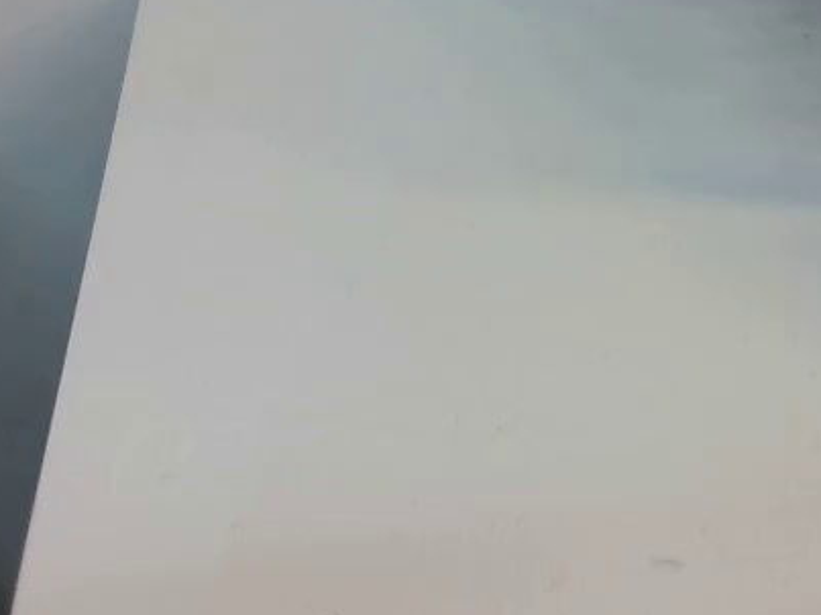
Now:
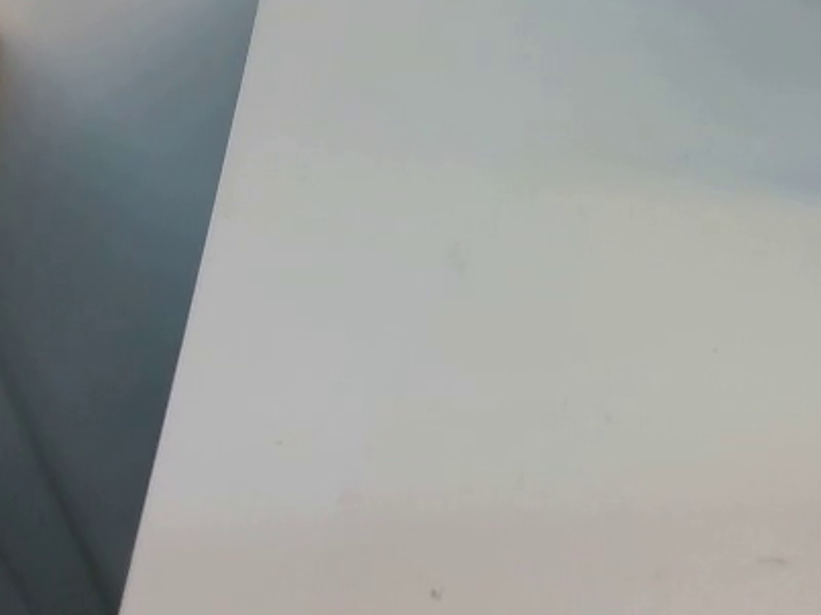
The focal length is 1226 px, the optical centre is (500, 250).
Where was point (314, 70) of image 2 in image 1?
[194, 90]
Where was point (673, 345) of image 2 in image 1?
[563, 353]
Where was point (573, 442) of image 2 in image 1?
[465, 458]
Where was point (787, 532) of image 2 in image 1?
[679, 535]
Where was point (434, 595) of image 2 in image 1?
out of view
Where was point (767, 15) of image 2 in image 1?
[648, 17]
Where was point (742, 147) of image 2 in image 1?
[627, 150]
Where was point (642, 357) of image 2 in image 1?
[533, 367]
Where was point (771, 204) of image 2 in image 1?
[656, 206]
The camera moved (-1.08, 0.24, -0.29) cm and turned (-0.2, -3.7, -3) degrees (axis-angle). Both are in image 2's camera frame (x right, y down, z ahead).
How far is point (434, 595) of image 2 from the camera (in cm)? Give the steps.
Match in image 1: out of view, so can't triangulate
Depth by eye ≈ 30.4 cm
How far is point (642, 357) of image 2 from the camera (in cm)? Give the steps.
Match in image 1: (533, 367)
Lens distortion: small
Without the rotation = (533, 367) rotated by (0.2, 3.7, 3) degrees = (606, 367)
Disparity in x = 606 - 642 = -36 px
Pixels from centre = 606 - 500 = 106 px
Depth = (focal length · move right - pixels from centre · move ahead) / disparity = (1226 · (-1.08) - 106 · (-0.29)) / (-36) = (-1324.08 - (-30.74)) / (-36) = -1293.34 / (-36) = 35.9 cm
